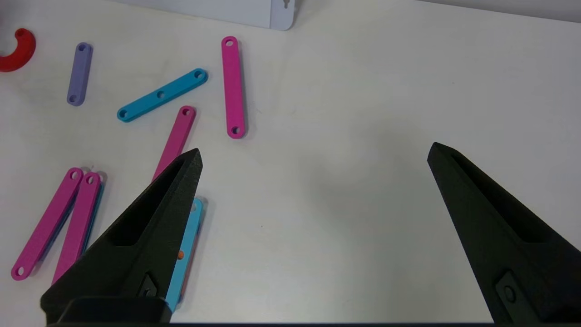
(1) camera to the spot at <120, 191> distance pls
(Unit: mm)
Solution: Approx. 336 millimeters
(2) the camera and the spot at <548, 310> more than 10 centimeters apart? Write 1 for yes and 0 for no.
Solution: 0
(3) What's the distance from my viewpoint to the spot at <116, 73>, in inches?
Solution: Approx. 14.7 inches
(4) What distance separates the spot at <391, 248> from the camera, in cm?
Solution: Approx. 29.4 centimeters
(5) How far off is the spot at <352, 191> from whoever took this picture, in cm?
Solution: Approx. 31.2 centimeters
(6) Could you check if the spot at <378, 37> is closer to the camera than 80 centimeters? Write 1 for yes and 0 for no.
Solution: 1
